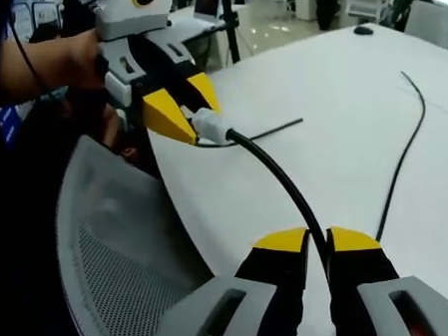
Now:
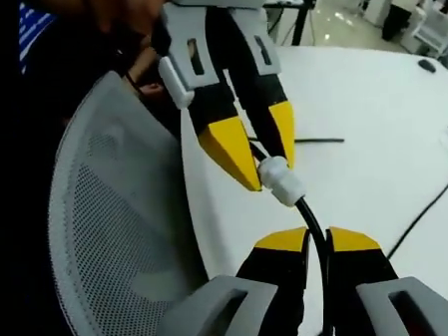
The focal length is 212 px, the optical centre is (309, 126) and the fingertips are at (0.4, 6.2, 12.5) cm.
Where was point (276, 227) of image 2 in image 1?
[273, 226]
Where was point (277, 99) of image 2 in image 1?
[194, 73]
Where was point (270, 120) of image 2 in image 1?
[191, 87]
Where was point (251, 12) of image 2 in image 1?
[160, 30]
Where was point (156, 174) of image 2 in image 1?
[149, 214]
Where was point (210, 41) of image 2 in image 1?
[134, 55]
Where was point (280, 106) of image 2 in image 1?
[198, 76]
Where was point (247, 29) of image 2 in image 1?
[160, 41]
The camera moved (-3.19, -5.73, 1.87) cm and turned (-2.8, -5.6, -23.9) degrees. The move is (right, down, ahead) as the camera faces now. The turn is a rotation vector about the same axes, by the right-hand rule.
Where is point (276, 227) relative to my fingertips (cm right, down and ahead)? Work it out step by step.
Same point in image 1: (273, 226)
Lens distortion: too large to triangulate
Depth by eye ≈ 26.7 cm
Right of the camera ≈ -4.6 cm
Down from the camera ≈ 14.1 cm
Offset = (right, down, depth) - fingertips = (-4.6, 14.1, 26.7) - (0.4, 6.2, 12.5) = (-5.0, 7.9, 14.2) cm
Between the fingers? no
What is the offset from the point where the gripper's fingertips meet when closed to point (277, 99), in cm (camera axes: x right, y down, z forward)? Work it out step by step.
Same point in image 1: (194, 73)
Lens distortion: too large to triangulate
Depth by eye ≈ 14.6 cm
Right of the camera = (x - centre x) · depth / focal length = (277 - 309) · 14.6 / 212 = -2.2 cm
Down from the camera = (y - centre y) · depth / focal length = (99 - 126) · 14.6 / 212 = -1.9 cm
Offset = (right, down, depth) - fingertips = (-2.2, -1.9, 14.6) - (0.4, 6.2, 12.5) = (-2.6, -8.1, 2.1) cm
Between the fingers? no
